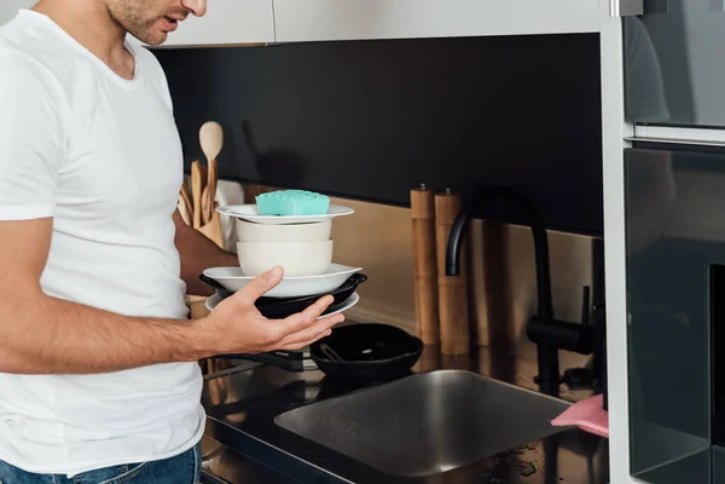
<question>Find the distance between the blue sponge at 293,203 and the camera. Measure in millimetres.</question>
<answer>2348 mm.</answer>
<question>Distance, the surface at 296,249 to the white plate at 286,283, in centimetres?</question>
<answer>4.7 cm.</answer>
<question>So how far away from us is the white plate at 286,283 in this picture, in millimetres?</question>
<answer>2332 mm.</answer>
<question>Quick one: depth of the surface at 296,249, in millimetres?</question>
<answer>2341 mm.</answer>
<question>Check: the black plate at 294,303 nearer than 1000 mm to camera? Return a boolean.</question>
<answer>False</answer>
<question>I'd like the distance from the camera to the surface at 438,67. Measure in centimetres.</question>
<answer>312.5 cm.</answer>
